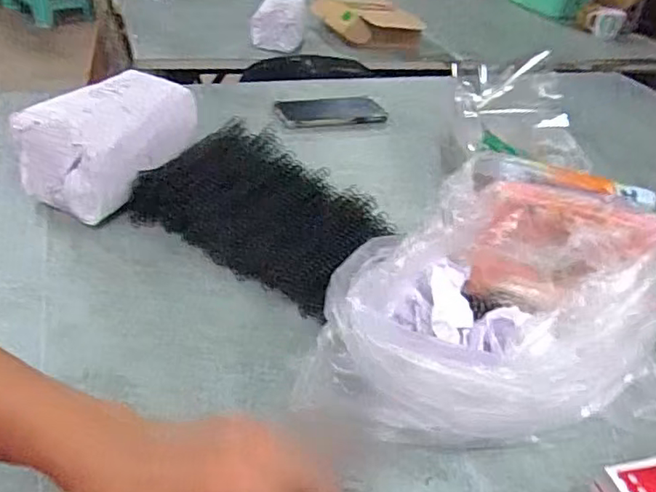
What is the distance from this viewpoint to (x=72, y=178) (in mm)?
582

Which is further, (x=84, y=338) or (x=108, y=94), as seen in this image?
(x=108, y=94)

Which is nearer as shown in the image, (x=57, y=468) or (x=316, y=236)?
(x=57, y=468)

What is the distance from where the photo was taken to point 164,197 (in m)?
0.615

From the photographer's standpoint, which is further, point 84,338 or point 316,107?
point 316,107

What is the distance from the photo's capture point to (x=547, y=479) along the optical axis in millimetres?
414

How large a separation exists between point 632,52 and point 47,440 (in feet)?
8.018

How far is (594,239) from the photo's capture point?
1.687 ft

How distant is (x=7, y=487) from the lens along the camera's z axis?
1.218 feet

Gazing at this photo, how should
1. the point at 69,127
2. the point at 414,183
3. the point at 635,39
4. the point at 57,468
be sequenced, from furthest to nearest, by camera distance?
1. the point at 635,39
2. the point at 414,183
3. the point at 69,127
4. the point at 57,468

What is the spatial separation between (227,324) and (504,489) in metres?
0.261

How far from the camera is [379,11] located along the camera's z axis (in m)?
1.777

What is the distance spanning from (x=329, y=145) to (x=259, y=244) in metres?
0.306

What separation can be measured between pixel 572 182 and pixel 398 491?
0.340 meters

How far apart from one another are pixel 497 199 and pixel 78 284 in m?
0.404

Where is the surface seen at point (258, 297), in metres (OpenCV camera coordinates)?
(-0.067, 0.049, 0.544)

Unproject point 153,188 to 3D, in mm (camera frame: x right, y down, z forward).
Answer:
(-188, -62, 612)

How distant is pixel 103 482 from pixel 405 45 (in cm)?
168.9

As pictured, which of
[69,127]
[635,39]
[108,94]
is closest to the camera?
[69,127]

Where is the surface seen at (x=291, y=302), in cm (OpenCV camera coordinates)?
(-3.5, 5.4, 54.0)

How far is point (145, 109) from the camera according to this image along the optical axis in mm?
632

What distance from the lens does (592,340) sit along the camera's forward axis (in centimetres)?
41.3

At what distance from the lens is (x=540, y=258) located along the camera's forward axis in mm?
534
